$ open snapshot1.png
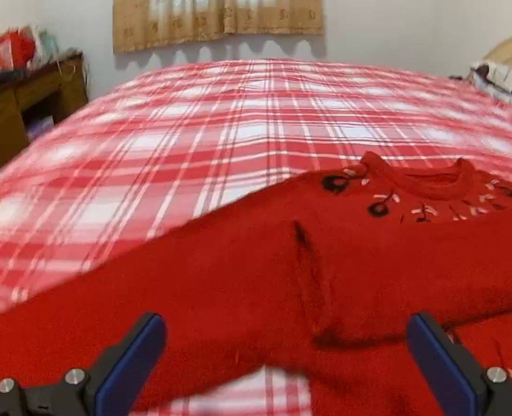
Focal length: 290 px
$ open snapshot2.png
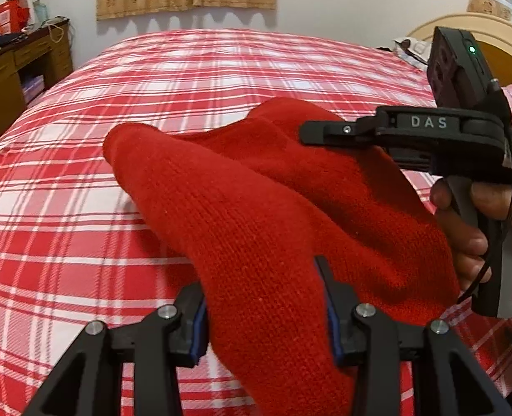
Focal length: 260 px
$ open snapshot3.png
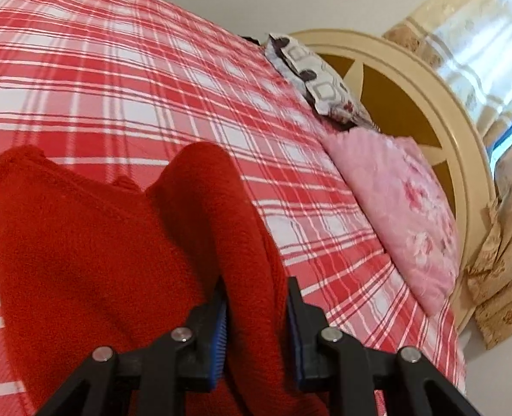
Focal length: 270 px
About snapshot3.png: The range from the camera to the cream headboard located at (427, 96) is 0.879m.
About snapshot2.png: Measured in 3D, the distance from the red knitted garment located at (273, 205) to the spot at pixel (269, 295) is 0.040m.
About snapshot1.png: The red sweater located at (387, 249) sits 0.216m from the camera.
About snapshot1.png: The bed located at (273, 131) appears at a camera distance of 0.416m.
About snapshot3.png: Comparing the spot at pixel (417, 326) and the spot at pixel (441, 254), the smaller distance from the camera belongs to the spot at pixel (417, 326).
